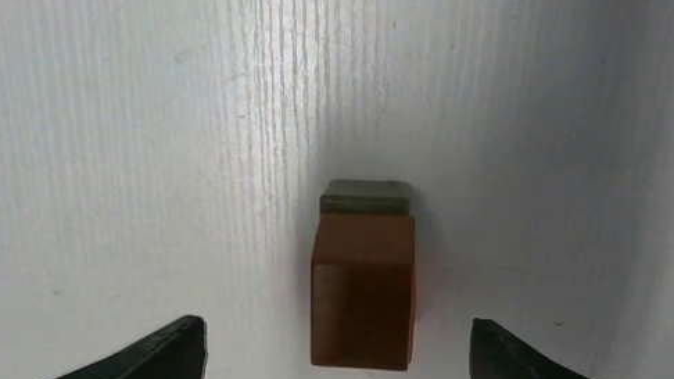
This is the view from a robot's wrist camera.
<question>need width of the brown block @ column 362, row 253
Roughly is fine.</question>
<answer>The estimated width of the brown block @ column 362, row 253 is 3 centimetres.</answer>
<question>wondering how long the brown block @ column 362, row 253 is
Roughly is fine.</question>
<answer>Physically, the brown block @ column 362, row 253 is about 5 centimetres in length.</answer>
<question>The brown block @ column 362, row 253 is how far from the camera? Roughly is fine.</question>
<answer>The camera sees the brown block @ column 362, row 253 at a depth of 16 centimetres.</answer>
